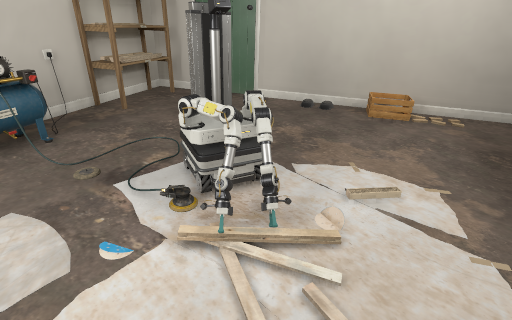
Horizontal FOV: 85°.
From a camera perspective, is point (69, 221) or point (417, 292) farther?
point (69, 221)

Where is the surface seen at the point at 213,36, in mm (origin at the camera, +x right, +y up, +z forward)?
(-219, 635, 1452)

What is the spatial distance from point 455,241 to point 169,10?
382.8 centimetres

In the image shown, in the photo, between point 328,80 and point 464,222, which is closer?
point 464,222

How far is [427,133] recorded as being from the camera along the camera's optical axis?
2574 mm

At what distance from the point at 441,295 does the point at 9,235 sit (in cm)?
174.5

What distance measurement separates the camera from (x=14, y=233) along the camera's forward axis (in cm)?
122.8

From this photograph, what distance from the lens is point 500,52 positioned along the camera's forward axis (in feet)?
8.975

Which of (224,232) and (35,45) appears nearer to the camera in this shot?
(224,232)

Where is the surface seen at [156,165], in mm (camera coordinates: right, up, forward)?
(-652, -36, 1849)

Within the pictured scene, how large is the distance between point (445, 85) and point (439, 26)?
0.598 metres

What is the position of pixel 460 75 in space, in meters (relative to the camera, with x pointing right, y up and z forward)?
(2.111, 0.872, 2.912)

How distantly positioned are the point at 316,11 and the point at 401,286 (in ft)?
9.619

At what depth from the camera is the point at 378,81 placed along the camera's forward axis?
3.176 meters

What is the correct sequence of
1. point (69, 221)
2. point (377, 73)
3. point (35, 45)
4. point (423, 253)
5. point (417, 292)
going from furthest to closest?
1. point (377, 73)
2. point (35, 45)
3. point (69, 221)
4. point (423, 253)
5. point (417, 292)

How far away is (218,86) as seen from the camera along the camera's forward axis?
156.8 cm

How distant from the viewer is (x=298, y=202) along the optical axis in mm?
1508

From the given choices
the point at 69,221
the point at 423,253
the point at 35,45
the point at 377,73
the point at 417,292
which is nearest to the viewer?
the point at 417,292

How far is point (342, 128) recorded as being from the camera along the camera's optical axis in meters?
2.628

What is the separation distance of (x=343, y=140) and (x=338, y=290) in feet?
5.062

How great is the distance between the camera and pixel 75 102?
9.378ft

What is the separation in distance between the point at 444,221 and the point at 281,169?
3.019 ft

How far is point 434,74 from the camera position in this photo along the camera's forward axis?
2980 millimetres
